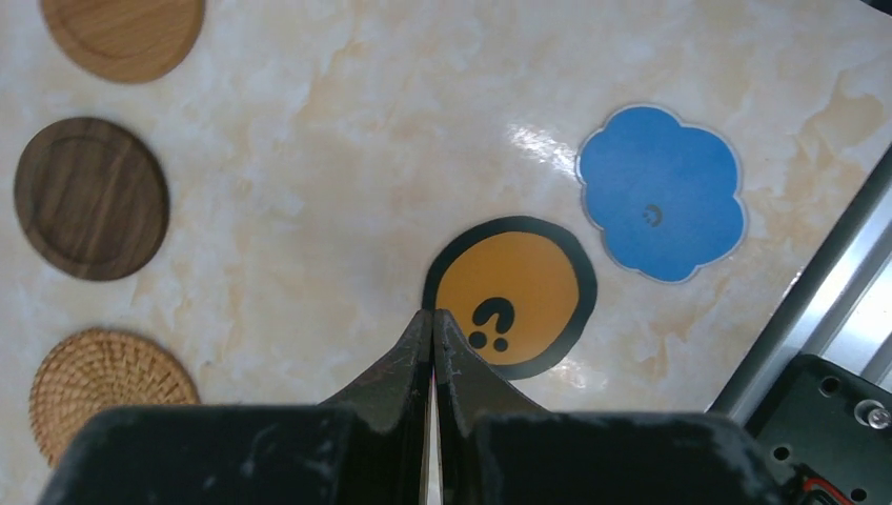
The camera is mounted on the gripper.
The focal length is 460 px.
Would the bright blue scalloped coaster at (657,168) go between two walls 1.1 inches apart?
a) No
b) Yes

a

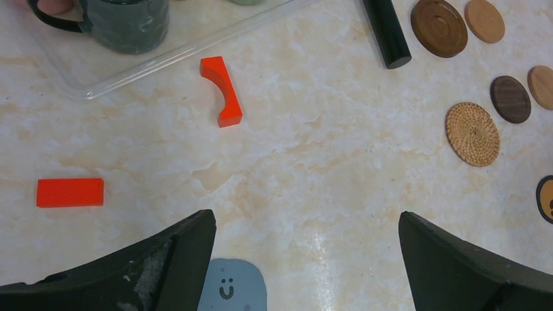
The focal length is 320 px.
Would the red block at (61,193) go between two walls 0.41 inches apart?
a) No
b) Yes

a

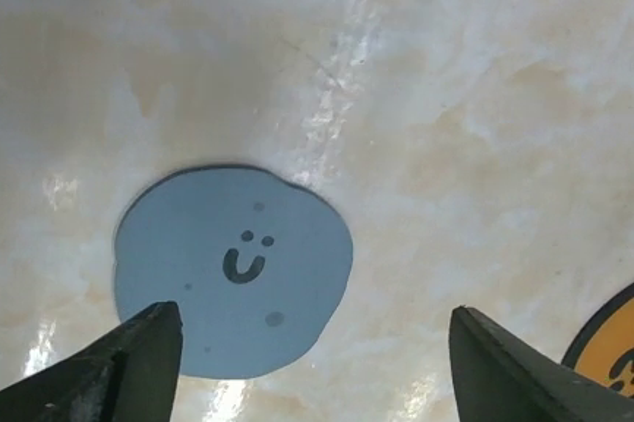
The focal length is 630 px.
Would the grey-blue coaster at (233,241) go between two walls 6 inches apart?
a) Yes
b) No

a

